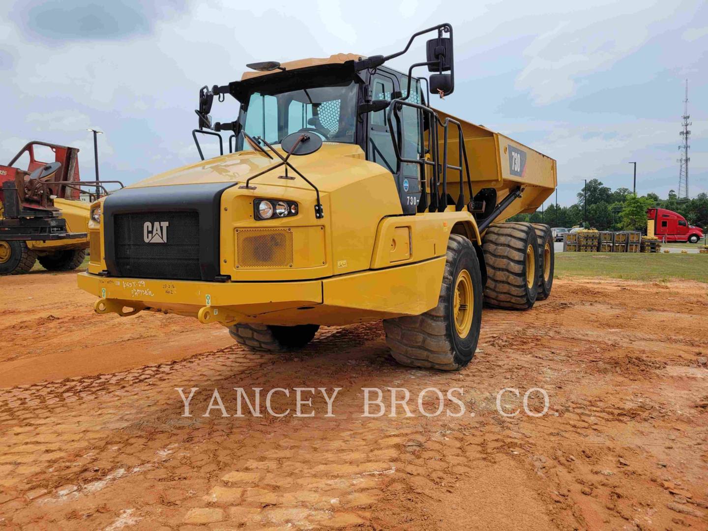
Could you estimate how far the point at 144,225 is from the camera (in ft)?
13.8

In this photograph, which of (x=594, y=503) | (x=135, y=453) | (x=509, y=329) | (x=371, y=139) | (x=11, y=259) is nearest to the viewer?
(x=594, y=503)

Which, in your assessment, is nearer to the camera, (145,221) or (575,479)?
(575,479)

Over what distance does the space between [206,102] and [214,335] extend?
10.2 feet

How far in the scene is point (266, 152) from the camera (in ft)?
15.2

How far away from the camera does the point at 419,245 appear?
4.83 metres

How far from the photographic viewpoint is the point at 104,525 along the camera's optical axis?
113 inches

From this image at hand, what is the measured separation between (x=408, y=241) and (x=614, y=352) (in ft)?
9.73

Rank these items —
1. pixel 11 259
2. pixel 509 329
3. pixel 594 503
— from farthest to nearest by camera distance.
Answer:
pixel 11 259 > pixel 509 329 > pixel 594 503

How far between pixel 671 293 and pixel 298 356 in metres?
8.11

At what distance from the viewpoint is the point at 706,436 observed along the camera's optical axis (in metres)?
3.89

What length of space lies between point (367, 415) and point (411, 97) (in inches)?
122

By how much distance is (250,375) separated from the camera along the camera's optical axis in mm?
5531

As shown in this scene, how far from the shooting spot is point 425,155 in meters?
5.97

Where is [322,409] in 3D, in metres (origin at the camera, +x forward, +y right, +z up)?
(4.57, -0.25, -1.12)

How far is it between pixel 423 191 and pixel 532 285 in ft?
14.9

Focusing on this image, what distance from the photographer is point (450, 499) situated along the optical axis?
3.03 m

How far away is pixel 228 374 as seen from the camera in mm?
5609

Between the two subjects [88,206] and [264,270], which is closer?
[264,270]

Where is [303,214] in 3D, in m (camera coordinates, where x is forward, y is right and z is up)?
(3.80, -0.33, 0.33)

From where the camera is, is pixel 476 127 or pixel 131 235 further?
pixel 476 127

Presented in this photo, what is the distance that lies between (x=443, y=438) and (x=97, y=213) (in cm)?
321

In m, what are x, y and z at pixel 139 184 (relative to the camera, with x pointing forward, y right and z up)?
(4.49, -1.63, 0.61)
